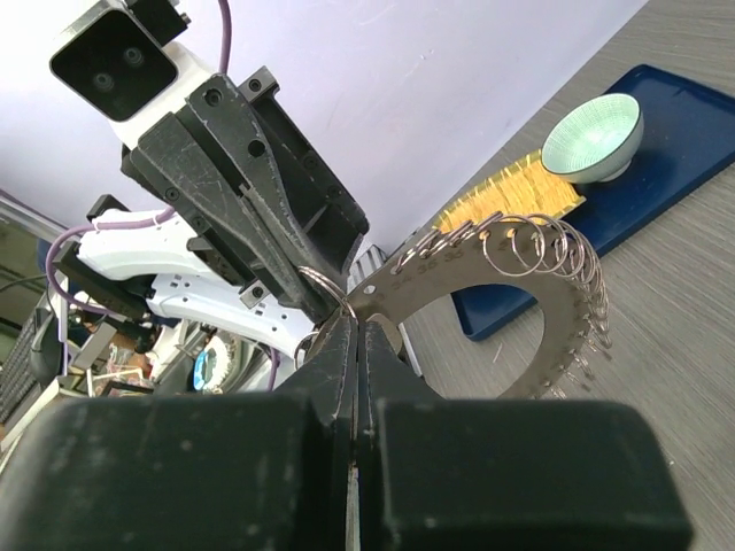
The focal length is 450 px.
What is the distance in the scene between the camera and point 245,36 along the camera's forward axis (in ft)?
2.029

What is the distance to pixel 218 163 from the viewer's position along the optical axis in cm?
19.6

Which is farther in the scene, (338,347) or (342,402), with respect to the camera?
(338,347)

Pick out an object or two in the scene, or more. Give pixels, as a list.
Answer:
- plate (551, 327)

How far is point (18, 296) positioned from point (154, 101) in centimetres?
484.2

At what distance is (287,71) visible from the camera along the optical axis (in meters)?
0.652

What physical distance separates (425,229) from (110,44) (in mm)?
601

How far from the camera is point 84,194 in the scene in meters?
0.690

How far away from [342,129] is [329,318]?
0.606 meters

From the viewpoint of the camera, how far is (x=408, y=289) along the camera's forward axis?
158mm

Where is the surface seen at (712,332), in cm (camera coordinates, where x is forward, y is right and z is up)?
(35.5, 27.4, -4.6)

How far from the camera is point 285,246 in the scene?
166 millimetres

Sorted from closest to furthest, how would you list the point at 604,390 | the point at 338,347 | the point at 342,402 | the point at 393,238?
the point at 342,402
the point at 338,347
the point at 604,390
the point at 393,238

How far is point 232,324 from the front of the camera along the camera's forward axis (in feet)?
1.693

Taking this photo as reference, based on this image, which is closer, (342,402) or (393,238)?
(342,402)

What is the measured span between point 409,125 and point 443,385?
16.41 inches

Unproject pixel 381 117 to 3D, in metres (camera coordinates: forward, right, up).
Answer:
(0.710, 0.020, 0.249)

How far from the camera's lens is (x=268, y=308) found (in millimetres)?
528
